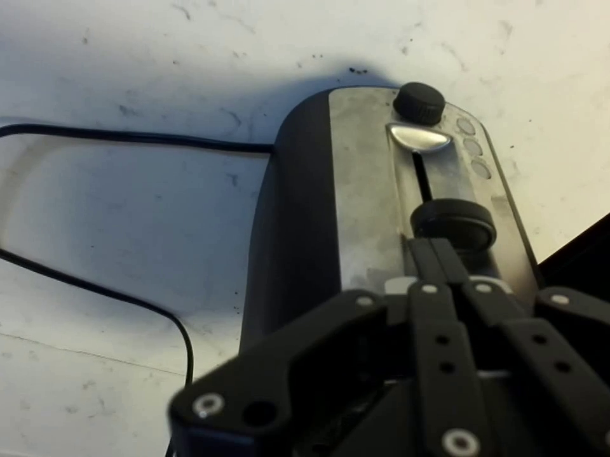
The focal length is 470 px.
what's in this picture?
A black robot gripper is in front of a silver and black appliance that looks like a toaster, on a white speckled surface.
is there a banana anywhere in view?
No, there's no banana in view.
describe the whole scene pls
A silver and black appliance with dark knobs and a slotted front panel sits on a pale, speckled countertop, with a black cord running off to the left. A black gripper with visible screws covers the lower right part of the view. A few dark crumbs or specks are scattered near the appliance.
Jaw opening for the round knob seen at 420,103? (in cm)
2.7 cm
